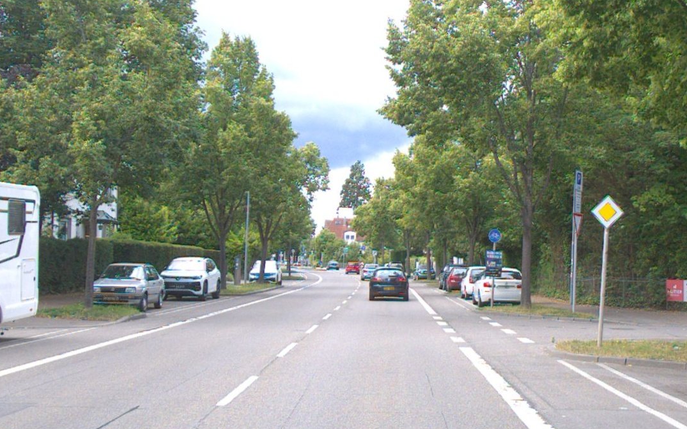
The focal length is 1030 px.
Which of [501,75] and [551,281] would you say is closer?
[501,75]

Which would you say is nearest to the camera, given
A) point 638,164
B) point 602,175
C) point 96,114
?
point 96,114

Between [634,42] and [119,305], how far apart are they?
58.3 ft

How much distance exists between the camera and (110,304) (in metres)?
31.0

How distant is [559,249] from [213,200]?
1826cm

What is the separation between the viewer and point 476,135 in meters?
31.9

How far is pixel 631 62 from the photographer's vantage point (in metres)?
20.6

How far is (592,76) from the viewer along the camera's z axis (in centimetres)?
2015

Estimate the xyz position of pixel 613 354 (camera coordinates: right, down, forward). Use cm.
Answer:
(451, 222, 1687)

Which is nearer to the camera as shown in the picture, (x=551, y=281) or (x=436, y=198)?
(x=551, y=281)

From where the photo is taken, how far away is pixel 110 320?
2589 centimetres

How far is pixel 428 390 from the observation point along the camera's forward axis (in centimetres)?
1276

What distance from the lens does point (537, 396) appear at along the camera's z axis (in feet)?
40.2

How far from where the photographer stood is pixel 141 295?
31167mm

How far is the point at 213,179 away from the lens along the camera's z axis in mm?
47895

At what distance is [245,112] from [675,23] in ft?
111

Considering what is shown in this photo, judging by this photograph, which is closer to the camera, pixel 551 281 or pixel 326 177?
pixel 551 281

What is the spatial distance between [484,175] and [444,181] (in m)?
2.22

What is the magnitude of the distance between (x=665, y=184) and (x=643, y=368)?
63.4 ft

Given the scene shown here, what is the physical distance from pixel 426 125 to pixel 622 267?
41.9 feet

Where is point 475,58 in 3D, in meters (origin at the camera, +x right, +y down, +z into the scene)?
(3.85, -4.31, 29.94)

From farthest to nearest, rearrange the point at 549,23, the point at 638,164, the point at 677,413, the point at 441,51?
the point at 638,164 → the point at 441,51 → the point at 549,23 → the point at 677,413

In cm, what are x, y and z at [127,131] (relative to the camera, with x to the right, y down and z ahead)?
(-596, -217, 2917)
